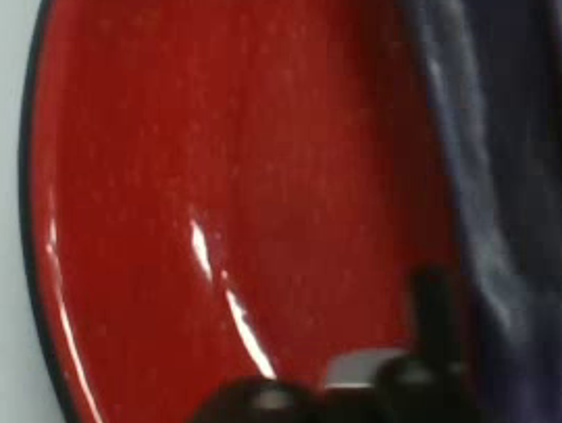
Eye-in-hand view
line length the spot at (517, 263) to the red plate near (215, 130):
6.8cm.
